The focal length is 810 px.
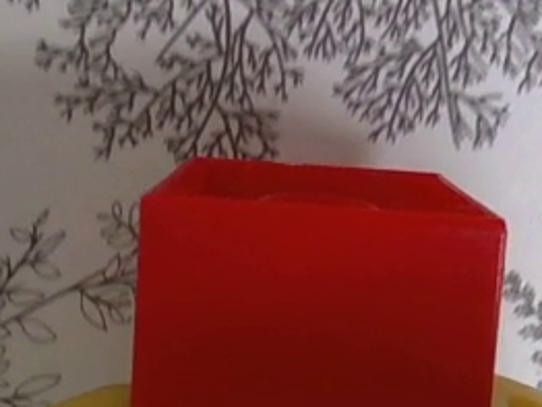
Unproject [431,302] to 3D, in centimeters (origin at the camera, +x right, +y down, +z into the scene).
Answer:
(1.4, 0.8, 7.0)

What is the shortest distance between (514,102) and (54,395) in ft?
0.245

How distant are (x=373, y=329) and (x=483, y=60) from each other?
5.2cm

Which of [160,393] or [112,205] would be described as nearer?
[160,393]

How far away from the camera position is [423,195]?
8.6 cm

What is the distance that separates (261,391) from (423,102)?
0.052 m

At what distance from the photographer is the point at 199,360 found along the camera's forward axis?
0.235 ft

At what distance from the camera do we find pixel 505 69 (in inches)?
4.27

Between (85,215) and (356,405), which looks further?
(85,215)

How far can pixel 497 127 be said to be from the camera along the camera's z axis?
110 mm

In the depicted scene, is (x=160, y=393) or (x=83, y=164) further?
(x=83, y=164)

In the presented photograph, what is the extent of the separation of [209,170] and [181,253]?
2.5cm

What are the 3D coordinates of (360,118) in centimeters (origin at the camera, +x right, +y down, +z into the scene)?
(1.2, -1.2, 10.9)

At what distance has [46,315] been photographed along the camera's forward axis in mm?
112

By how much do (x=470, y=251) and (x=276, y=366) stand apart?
2.0cm

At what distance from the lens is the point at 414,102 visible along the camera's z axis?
10.9 cm

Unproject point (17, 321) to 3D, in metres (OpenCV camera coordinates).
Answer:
(-0.034, 0.016, 0.112)

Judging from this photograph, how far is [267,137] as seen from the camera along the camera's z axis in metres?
0.109

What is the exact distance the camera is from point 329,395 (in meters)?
0.072

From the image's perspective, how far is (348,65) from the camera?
0.108 m

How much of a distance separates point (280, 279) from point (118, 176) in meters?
0.046
